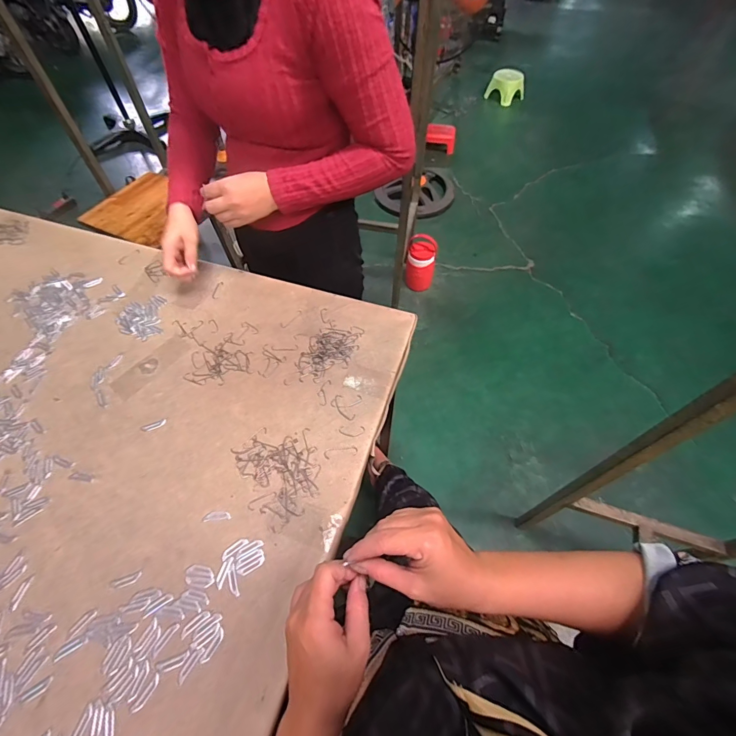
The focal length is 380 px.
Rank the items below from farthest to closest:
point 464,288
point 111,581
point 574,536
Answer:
point 464,288 > point 574,536 > point 111,581

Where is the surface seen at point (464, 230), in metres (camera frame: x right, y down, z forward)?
(0.521, -0.743, 2.045)

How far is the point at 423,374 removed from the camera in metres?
1.542

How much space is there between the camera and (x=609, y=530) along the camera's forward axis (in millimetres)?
1195

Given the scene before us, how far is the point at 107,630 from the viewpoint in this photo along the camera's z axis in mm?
428

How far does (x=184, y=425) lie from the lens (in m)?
0.568

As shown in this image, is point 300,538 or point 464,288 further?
point 464,288

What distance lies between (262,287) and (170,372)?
227mm

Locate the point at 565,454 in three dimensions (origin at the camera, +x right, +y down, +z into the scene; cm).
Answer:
(76.4, 33.3, 145.7)

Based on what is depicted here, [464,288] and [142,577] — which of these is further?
[464,288]

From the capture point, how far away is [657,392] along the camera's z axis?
1607 millimetres

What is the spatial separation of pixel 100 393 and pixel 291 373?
0.300m

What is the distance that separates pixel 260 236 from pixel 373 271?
1254mm

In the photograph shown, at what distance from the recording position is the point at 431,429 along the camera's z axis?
1422 millimetres

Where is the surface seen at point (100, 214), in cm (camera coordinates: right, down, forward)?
(-81.4, -46.7, 114.8)

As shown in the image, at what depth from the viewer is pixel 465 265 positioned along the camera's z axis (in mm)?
1912

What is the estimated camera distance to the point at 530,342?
166.6 cm

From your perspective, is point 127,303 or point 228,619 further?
point 127,303

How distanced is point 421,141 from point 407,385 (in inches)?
37.26

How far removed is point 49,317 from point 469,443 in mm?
1243

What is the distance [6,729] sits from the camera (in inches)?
15.12

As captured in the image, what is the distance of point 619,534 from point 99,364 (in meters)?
1.454

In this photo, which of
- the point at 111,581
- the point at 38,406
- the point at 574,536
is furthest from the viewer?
the point at 574,536
